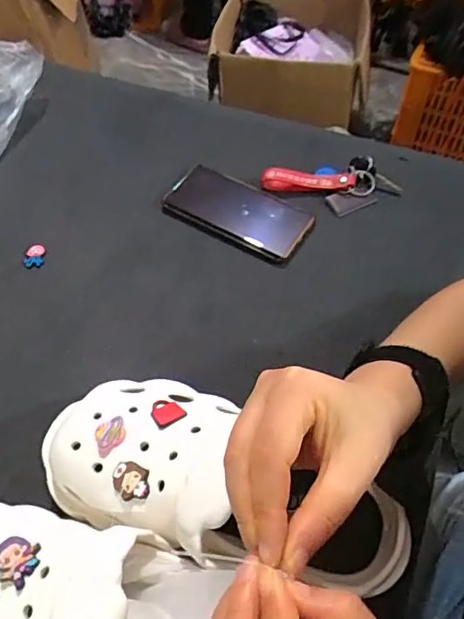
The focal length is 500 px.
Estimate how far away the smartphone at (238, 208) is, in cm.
54.7
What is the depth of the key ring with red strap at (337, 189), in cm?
55.4
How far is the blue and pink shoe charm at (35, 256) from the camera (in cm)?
53.8
